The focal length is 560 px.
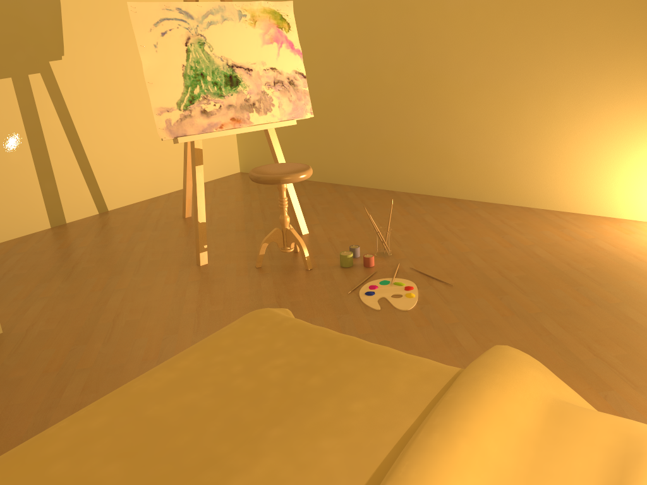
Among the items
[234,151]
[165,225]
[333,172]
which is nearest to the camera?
[165,225]

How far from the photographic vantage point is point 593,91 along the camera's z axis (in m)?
3.53

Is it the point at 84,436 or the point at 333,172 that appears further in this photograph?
the point at 333,172

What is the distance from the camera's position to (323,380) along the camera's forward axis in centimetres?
135

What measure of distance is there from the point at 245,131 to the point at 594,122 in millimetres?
2216

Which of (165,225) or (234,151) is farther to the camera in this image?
(234,151)

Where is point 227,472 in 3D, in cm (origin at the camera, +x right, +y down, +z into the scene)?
(-18, 44, 108)

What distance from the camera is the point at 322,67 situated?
468 centimetres

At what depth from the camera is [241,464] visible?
3.58 feet

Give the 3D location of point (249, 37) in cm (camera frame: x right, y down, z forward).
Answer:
(-44, -122, 333)

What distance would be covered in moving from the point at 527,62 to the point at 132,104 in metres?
3.02

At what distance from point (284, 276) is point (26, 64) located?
2.42m

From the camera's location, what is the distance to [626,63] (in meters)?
3.38

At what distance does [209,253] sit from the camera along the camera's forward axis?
3.46 m

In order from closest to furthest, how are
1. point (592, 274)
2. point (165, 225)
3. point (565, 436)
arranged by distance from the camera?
point (565, 436), point (592, 274), point (165, 225)

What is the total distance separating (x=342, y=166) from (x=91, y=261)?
2.27 meters

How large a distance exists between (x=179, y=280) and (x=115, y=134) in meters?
1.95

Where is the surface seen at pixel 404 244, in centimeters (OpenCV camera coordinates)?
(50, 1, 343)

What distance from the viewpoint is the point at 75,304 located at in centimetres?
286

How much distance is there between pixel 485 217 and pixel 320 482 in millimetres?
3074

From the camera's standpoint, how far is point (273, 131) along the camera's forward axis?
3.51 metres

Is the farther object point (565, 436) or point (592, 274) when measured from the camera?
point (592, 274)

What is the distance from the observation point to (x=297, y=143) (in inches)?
200
